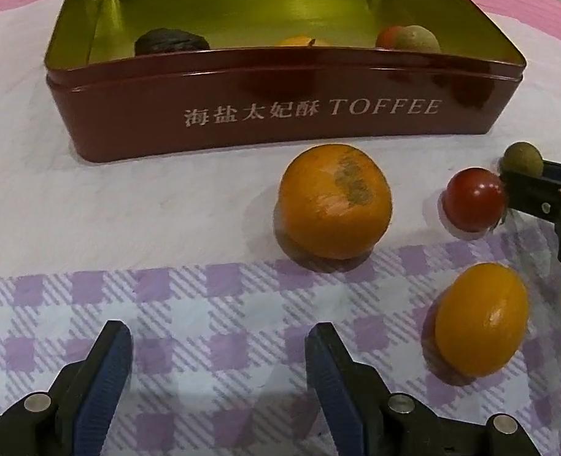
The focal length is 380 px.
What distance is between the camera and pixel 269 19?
221mm

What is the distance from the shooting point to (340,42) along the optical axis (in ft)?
0.71

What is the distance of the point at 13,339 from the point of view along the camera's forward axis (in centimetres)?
10.8

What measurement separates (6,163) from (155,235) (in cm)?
8.9

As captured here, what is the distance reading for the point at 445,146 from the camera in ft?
0.60

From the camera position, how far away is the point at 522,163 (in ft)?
0.55

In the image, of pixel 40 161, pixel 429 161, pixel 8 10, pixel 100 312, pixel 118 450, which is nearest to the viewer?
pixel 118 450

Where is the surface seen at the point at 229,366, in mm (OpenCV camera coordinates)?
(-16, 46, 119)

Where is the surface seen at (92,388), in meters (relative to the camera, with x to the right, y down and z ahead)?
(-0.043, 0.038, 0.075)

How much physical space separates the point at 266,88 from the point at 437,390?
13.1 centimetres

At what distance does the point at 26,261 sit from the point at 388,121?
0.559 ft

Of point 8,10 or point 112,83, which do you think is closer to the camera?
point 112,83

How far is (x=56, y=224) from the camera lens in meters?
0.13

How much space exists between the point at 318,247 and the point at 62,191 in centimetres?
10.8

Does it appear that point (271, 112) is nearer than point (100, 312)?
No

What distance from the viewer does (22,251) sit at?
0.12 metres

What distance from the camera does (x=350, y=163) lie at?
12.7 cm

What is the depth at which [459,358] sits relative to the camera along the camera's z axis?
0.369ft

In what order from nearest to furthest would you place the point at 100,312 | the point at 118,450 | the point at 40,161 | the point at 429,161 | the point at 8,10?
the point at 118,450, the point at 100,312, the point at 40,161, the point at 429,161, the point at 8,10

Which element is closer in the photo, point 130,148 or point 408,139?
point 130,148

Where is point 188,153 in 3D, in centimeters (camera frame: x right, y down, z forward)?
(-3.9, -3.2, 15.8)

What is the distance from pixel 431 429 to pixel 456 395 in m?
0.07

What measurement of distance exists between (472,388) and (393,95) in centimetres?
12.5
